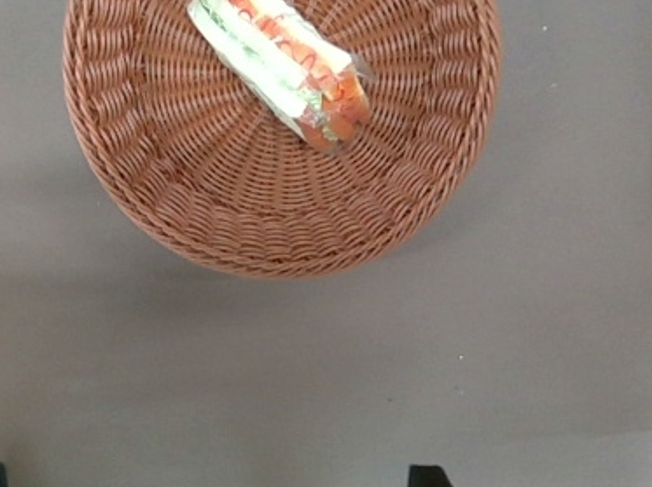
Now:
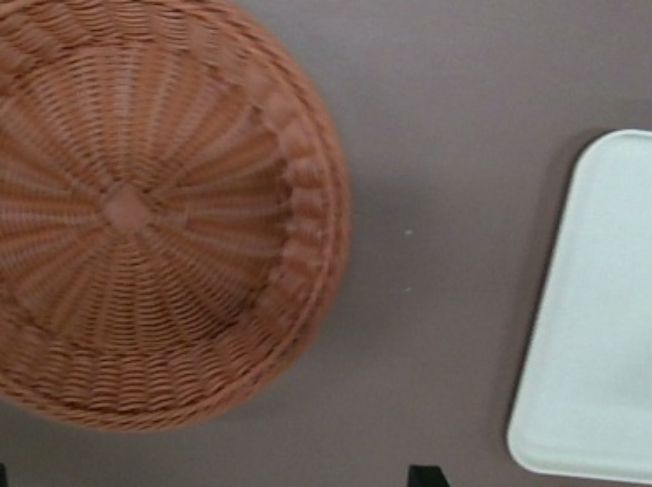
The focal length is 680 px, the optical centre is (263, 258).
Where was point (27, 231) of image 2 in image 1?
[195, 118]
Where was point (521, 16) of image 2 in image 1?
out of view
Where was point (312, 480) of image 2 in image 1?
[497, 293]
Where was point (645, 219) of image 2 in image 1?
out of view
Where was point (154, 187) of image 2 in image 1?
hidden
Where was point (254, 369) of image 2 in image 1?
[435, 185]
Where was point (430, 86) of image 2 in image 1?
out of view
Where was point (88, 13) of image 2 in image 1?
out of view
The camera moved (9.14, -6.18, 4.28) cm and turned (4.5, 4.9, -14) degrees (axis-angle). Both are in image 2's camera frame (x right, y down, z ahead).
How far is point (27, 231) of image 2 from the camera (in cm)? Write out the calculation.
Match in image 1: (195, 118)
Lens distortion: small
Without the rotation = (195, 118) rotated by (-4.5, -4.9, 14) degrees = (167, 152)
Shift in x = 167 - 27 = 140 px
Pixels from centre = 167 - 263 = -96 px
Depth = (focal length · move right - pixels from centre · move ahead) / shift = (680 · 9.14 - (-96) · 4.28) / 140 = (6215.2 - (-410.88)) / 140 = 6626.08 / 140 = 47.3 cm
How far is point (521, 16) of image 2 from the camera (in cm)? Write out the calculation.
Match in image 1: out of view, so can't triangulate
Depth by eye ≈ 44.3 cm
